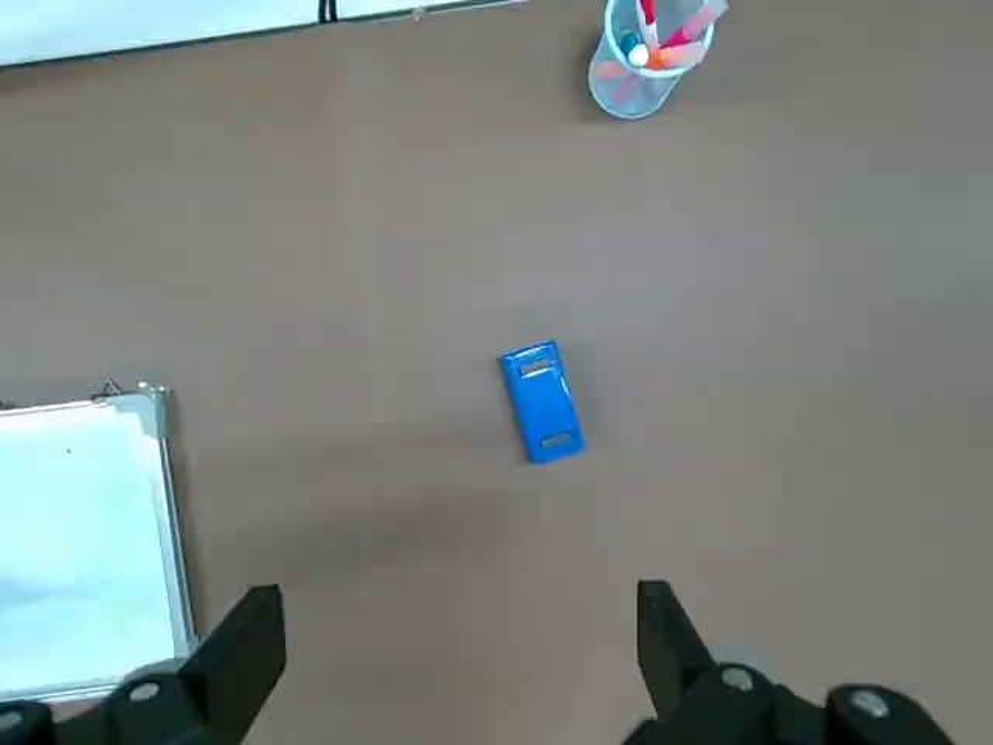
### check: width of the blue eraser at (x=532, y=368) < 9 cm? Return a boolean.
True

### What would the blue eraser at (x=532, y=368) measure tip to tip?
10.6 cm

### At what distance from the camera does the blue eraser at (x=532, y=368) appear?
56.2 cm

